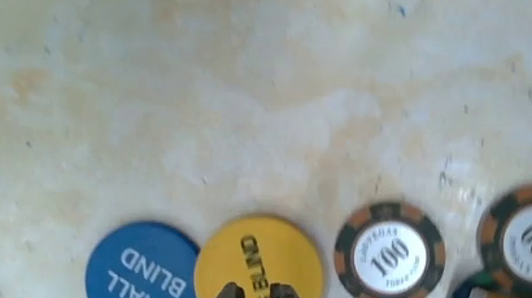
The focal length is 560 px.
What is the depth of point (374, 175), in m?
0.202
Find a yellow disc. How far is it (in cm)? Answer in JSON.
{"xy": [260, 252], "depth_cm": 20.6}
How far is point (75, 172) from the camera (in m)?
0.214
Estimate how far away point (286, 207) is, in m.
0.207
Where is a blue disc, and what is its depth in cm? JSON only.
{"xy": [142, 263], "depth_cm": 21.3}
